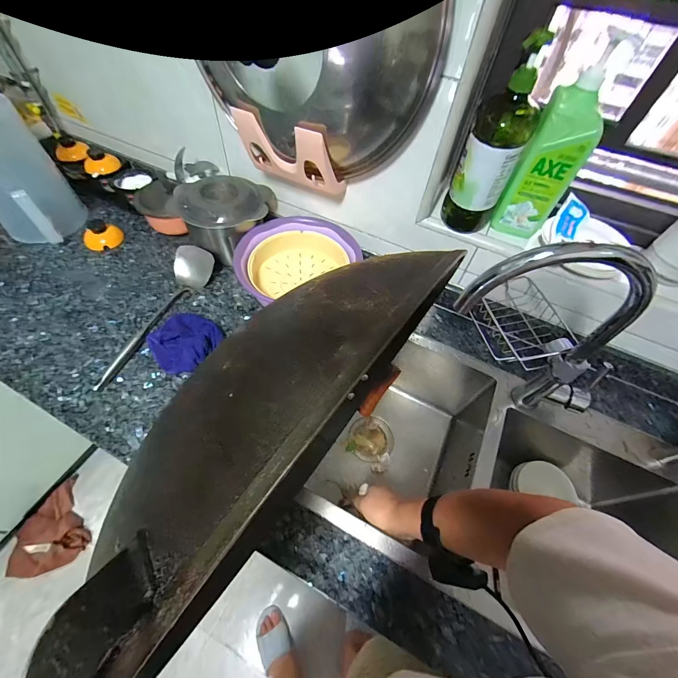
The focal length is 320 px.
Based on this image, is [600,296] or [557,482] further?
[557,482]

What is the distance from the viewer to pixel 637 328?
65.9 centimetres

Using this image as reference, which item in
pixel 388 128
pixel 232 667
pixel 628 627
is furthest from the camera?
pixel 232 667

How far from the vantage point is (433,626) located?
1.429 ft

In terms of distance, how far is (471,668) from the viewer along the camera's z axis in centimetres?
41.5

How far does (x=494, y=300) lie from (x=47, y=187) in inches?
41.92

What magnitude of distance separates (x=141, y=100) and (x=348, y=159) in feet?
2.15

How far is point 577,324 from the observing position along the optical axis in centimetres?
65.4

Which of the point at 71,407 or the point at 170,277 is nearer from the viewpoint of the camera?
the point at 71,407

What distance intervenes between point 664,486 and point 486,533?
0.46 meters

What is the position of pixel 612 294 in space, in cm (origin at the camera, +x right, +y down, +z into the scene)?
(48.5, -7.9, 56.8)

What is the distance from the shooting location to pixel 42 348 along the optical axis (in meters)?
0.63

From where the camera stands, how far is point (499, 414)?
61.3cm

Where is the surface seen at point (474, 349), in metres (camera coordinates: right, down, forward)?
(0.295, 0.022, 0.696)

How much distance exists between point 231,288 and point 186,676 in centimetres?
118.9

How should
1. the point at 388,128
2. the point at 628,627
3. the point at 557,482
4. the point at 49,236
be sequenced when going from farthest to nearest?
the point at 49,236, the point at 557,482, the point at 388,128, the point at 628,627

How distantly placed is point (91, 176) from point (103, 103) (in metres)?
0.21

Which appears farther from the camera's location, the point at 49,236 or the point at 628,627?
the point at 49,236

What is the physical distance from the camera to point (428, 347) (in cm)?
70.6

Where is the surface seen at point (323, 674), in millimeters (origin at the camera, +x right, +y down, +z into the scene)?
(-48, 1065, 1016)

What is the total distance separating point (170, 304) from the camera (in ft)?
2.34

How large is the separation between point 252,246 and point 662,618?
28.85 inches

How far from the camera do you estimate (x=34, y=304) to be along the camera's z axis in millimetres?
691
